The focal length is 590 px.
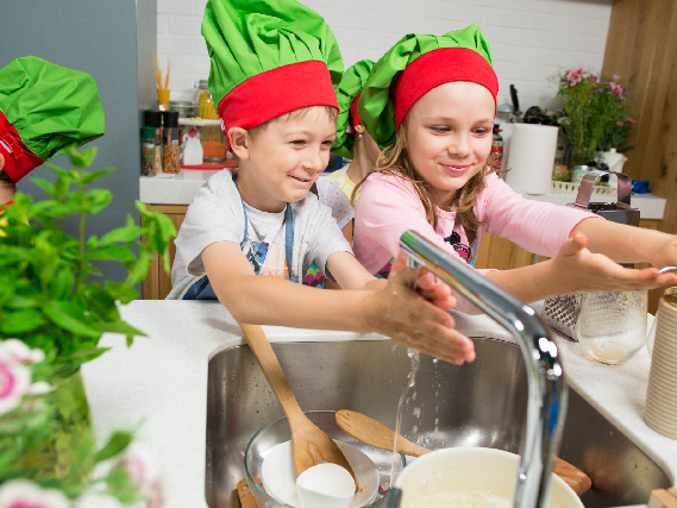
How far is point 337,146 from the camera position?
189 cm

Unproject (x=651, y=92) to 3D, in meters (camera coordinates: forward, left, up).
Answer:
(2.71, -1.46, 0.76)

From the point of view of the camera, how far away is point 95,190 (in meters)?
0.48

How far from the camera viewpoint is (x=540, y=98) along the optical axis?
3.00m

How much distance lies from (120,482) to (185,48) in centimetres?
259

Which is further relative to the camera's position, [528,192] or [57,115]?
[528,192]

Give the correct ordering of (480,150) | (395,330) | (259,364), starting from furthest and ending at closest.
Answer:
(480,150), (259,364), (395,330)

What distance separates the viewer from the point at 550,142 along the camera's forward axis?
97.7 inches

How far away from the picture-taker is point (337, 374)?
95cm

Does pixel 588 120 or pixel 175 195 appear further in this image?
pixel 588 120

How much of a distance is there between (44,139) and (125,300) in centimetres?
100

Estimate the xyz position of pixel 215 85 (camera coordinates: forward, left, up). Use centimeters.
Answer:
(112, 23, 32)

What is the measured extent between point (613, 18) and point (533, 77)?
0.51 meters

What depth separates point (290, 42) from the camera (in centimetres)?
105

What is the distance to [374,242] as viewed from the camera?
129cm

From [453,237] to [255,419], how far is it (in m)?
0.58

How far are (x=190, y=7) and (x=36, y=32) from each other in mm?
804

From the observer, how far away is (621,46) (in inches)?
114

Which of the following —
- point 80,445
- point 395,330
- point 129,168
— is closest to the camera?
point 80,445

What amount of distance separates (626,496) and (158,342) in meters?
0.65

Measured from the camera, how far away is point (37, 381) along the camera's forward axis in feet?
1.34

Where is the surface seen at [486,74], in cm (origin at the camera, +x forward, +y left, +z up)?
(113, -29, 35)

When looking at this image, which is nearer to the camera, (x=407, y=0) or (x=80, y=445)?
(x=80, y=445)
